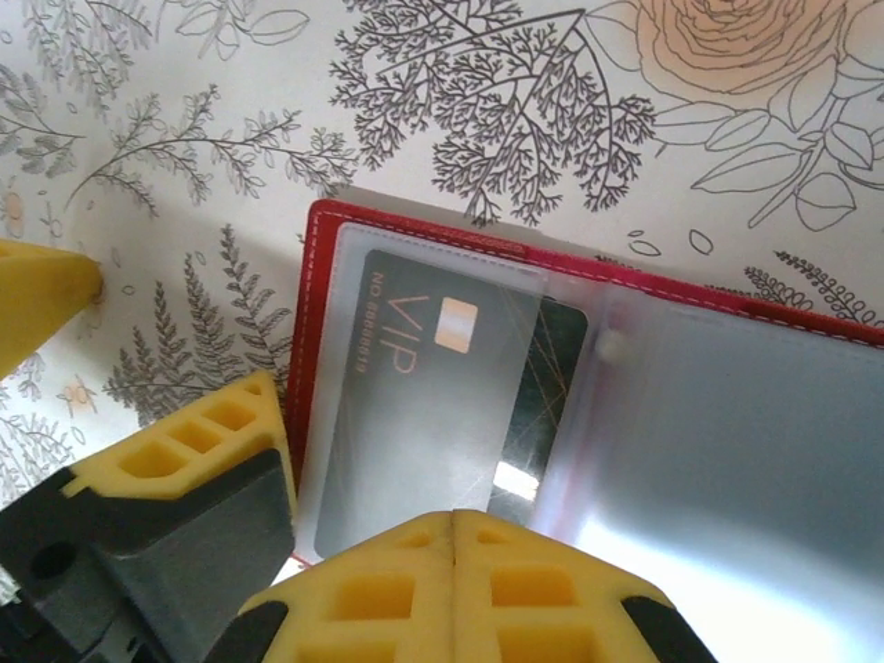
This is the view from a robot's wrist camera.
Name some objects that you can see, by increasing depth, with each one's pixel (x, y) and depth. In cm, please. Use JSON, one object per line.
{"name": "gray VIP card", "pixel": [437, 362], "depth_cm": 12.5}
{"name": "red card holder", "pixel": [326, 217], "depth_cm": 13.7}

